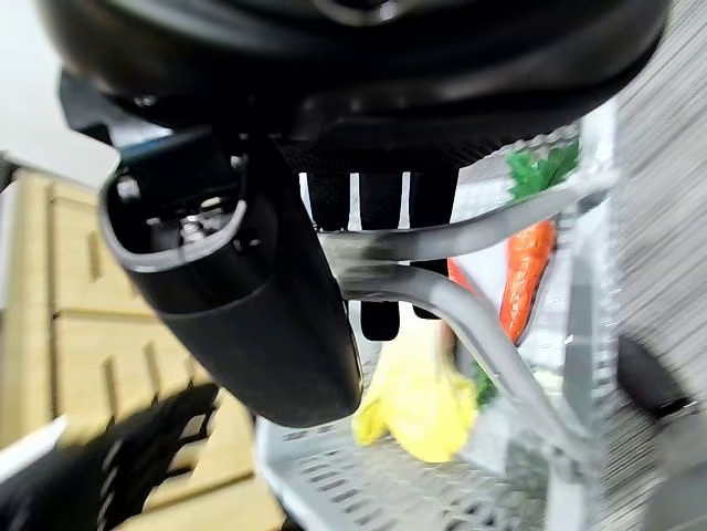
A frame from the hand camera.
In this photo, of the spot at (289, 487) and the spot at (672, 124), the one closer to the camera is the spot at (289, 487).
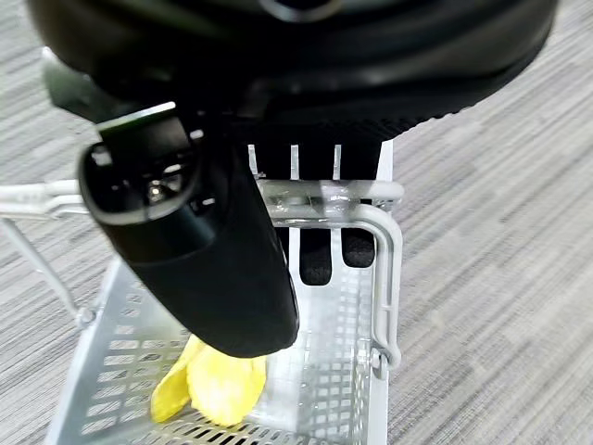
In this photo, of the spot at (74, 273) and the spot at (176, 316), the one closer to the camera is the spot at (176, 316).
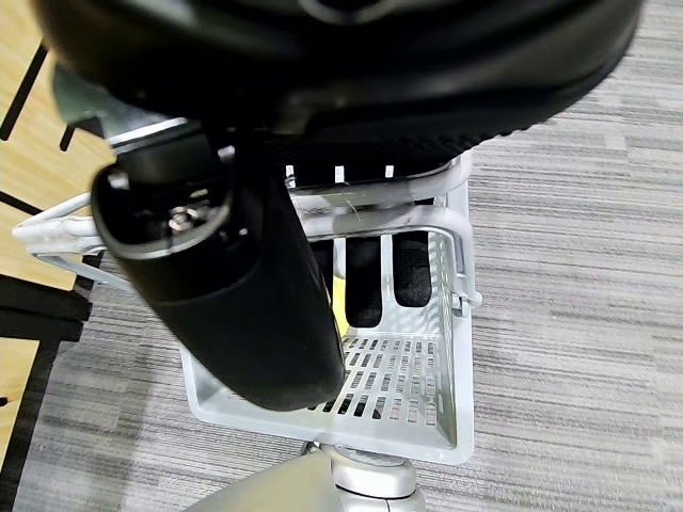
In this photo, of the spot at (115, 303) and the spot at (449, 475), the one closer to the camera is the spot at (449, 475).
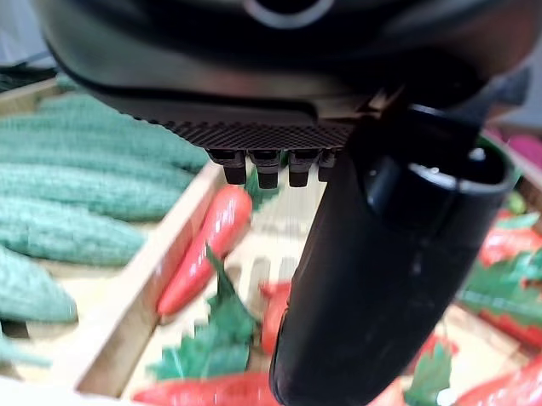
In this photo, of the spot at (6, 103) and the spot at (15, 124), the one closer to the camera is the spot at (15, 124).
